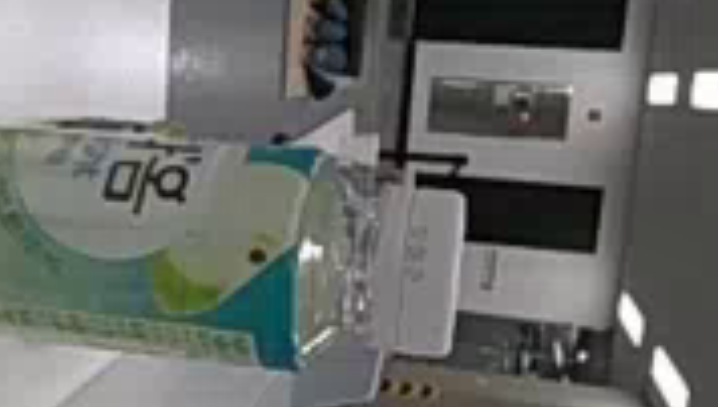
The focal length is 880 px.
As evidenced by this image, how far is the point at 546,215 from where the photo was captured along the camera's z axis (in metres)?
11.167

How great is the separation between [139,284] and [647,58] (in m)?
11.275

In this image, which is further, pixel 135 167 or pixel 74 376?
pixel 74 376

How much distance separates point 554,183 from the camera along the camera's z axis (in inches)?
437.95

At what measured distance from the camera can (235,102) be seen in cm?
396.8

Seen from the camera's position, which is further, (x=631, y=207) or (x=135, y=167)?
(x=631, y=207)

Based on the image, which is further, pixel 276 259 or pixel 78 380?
pixel 78 380

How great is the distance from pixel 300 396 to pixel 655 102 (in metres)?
10.233

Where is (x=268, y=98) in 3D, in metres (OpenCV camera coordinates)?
(-0.473, -0.530, 4.441)

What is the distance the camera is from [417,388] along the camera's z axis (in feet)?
27.962

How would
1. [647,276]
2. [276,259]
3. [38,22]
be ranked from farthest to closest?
[647,276] > [38,22] > [276,259]

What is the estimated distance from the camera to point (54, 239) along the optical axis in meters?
0.211

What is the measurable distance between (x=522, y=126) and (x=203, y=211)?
11166 millimetres

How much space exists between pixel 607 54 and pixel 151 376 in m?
11.015

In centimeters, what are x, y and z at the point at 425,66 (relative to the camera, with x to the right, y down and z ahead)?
(79.5, -172.0, 1125.2)

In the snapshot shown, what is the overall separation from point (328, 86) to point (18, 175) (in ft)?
17.060

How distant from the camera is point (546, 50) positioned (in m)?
11.009

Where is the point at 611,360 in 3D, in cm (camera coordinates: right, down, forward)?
(306.7, 195.8, 1106.6)

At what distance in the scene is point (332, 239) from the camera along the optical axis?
0.218 metres

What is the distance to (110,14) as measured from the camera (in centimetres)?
45.2

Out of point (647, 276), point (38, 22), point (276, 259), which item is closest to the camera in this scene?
point (276, 259)

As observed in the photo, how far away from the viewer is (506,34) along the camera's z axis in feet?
36.272

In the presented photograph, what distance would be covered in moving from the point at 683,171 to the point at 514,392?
262.6cm
